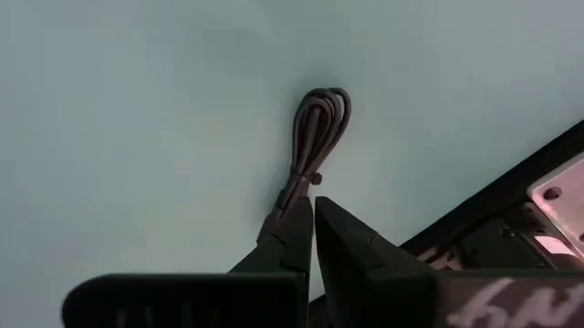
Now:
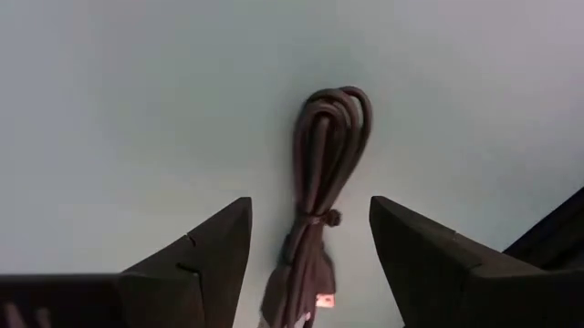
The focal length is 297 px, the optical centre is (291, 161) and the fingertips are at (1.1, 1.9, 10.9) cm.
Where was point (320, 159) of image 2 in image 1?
[312, 136]
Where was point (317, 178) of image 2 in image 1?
[308, 150]
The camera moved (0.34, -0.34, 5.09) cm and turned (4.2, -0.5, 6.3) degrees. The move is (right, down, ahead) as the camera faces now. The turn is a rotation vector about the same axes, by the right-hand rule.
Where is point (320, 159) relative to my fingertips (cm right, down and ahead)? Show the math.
Same point in image 1: (312, 136)
Lens distortion: small
Without the rotation = (312, 136) rotated by (-4.2, 0.5, -6.3) degrees = (313, 155)
Parallax in x = 313 - 320 = -7 px, too small to triangulate
Estimated depth ≈ 12.5 cm
Right of the camera = (x - centre x) · depth / focal length = (320 - 291) · 12.5 / 297 = 1.2 cm
Down from the camera = (y - centre y) · depth / focal length = (159 - 161) · 12.5 / 297 = -0.1 cm
Offset = (right, down, depth) - fingertips = (1.2, -0.1, 12.5) - (1.1, 1.9, 10.9) = (0.1, -2.0, 1.6) cm
Between the fingers? no
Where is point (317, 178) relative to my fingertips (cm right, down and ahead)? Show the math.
Same point in image 1: (308, 150)
Lens distortion: small
Without the rotation = (308, 150) rotated by (-4.2, 0.5, -6.3) degrees = (310, 170)
Parallax in y = 170 - 178 = -8 px, too small to triangulate
Estimated depth ≈ 12.8 cm
Right of the camera = (x - centre x) · depth / focal length = (317 - 291) · 12.8 / 297 = 1.1 cm
Down from the camera = (y - centre y) · depth / focal length = (178 - 161) · 12.8 / 297 = 0.7 cm
Offset = (right, down, depth) - fingertips = (1.1, 0.7, 12.8) - (1.1, 1.9, 10.9) = (0.0, -1.2, 1.9) cm
Between the fingers? no
